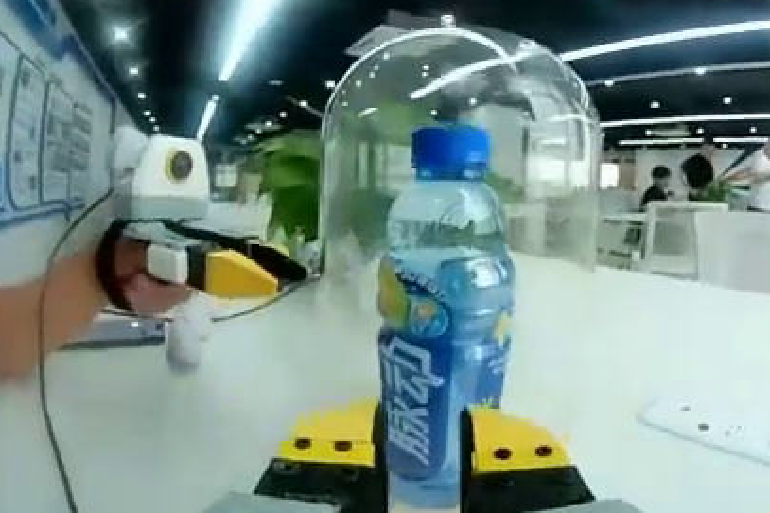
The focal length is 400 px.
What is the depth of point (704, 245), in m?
0.994
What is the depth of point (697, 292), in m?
0.682
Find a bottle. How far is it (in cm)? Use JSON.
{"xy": [445, 273], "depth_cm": 17.4}
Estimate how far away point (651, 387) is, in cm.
33.5
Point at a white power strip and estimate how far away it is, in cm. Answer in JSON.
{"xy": [723, 430], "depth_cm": 23.1}
